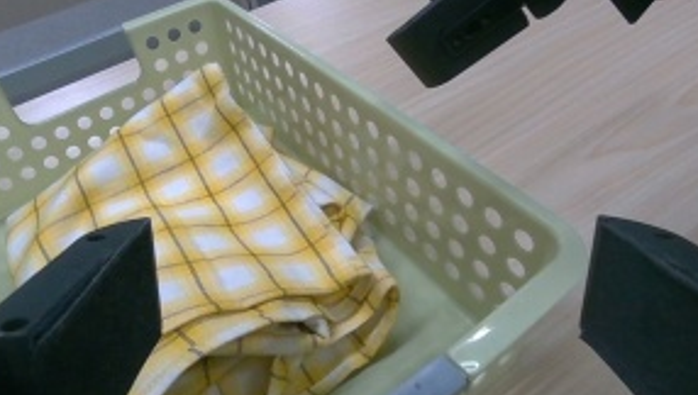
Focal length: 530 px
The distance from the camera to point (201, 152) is 0.296 metres.
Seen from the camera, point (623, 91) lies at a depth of 0.371 metres.
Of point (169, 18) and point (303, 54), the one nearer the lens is point (303, 54).
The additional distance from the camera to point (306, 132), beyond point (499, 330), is 0.158 metres.
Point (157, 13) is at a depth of 0.336 metres.
